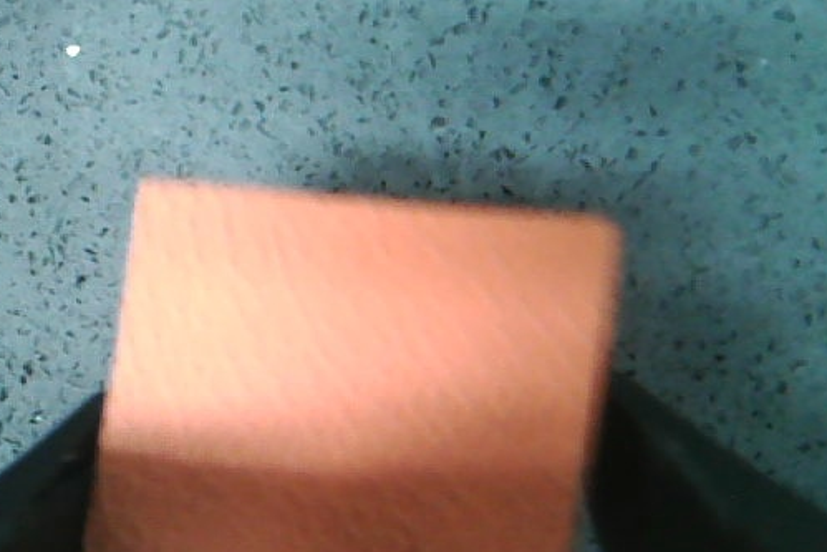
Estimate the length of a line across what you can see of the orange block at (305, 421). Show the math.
Real size ≈ 5.6 cm
Opposite edges: (106, 406), (588, 443)
Size in the image = √((588 - 106)² + (443 - 406)²) = 483 px
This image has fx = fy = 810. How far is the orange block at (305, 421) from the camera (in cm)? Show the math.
Depth = focal length · real size / size in the image = 810 · 5.6 / 483 = 9.4 cm
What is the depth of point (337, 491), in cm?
9.5
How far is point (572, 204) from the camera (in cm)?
15.6
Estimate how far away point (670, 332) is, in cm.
14.9
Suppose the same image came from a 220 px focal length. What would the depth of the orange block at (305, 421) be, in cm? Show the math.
Depth = focal length · real size / size in the image = 220 · 5.6 / 483 = 2.6 cm
